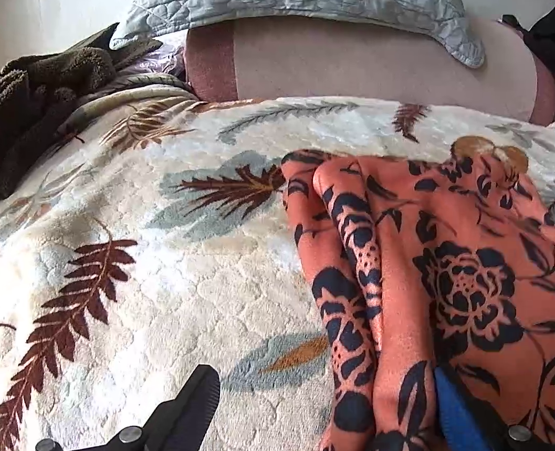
Question: Is the spot at pixel [90, 205] nearer to the camera than the spot at pixel [485, 179], or the other way round?
Answer: The spot at pixel [485, 179] is in front.

Question: quick q: the spot at pixel [406, 124] under 7.2 inches from the cam?
Answer: no

Question: Q: distance between the spot at pixel [485, 179] and the spot at pixel [357, 191]?
Answer: About 5.1 inches.

Question: Say the depth of the spot at pixel [444, 203].
Answer: Maybe 7.1 inches.

Question: Between the spot at pixel [287, 26] and the spot at pixel [84, 431], which is nearer the lens?
Answer: That's the spot at pixel [84, 431].

Question: Distance of the spot at pixel [406, 124] relative to the spot at pixel [444, 203]?
Answer: Close to 11.3 inches.

